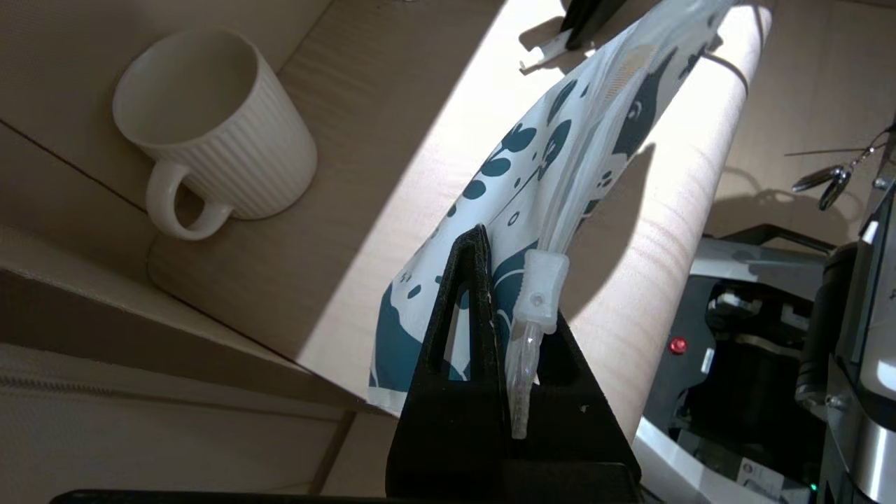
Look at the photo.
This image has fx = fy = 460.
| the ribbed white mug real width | 89 mm |
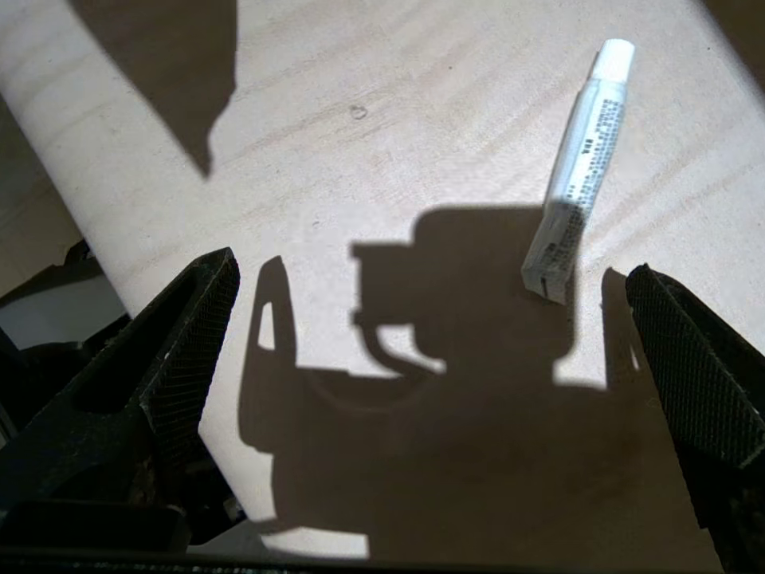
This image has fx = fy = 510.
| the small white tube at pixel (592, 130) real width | 13 mm |
